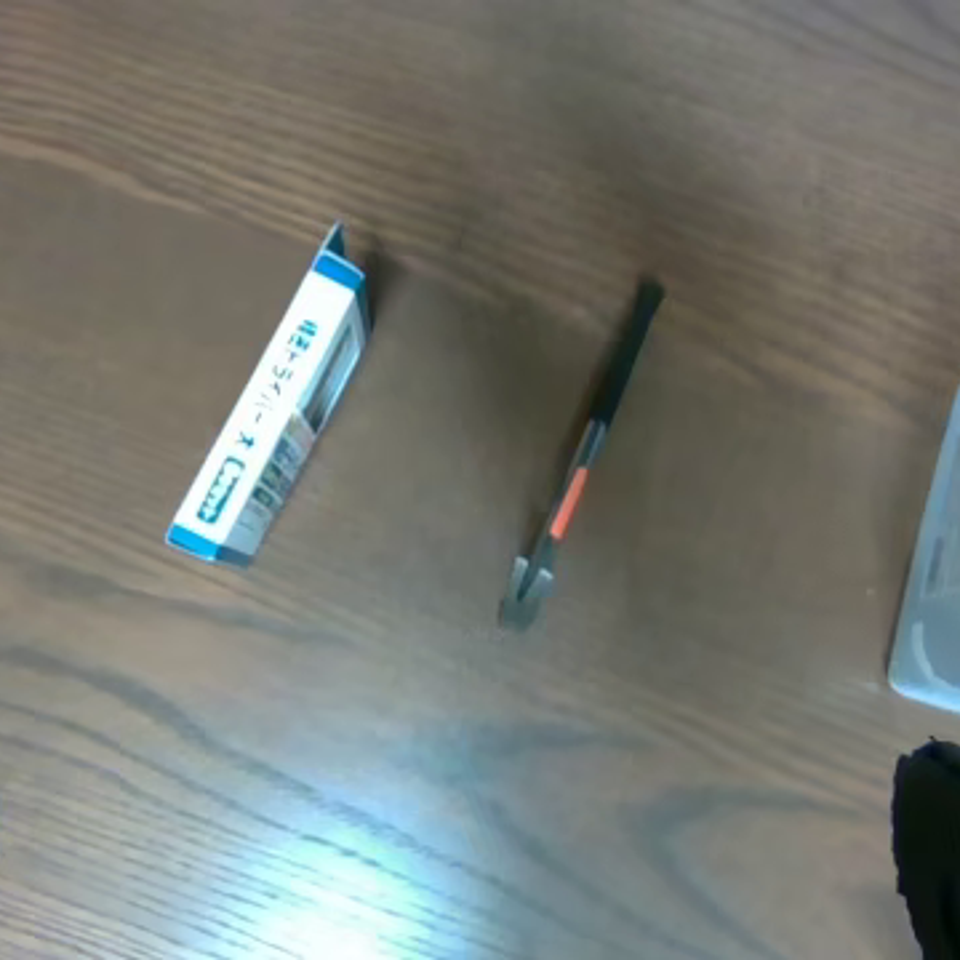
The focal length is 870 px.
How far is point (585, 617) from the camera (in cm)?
40.8
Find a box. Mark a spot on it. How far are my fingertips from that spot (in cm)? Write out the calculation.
Where the fingertips would meet: at (458, 788), depth ≈ 9.5 cm
Box: at (310, 358), depth ≈ 35.3 cm
Forward = object depth - fingertip depth = 35.3 - 9.5 = 25.8 cm
Right of the fingertips ≈ -6.3 cm
Down from the fingertips ≈ -8.4 cm
Straight-line distance = √(forward² + right² + down²) = √(25.8² + (-6.3)² + (-8.4)²) = 27.9 cm
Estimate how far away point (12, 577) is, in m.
0.411
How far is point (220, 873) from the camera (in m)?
0.386
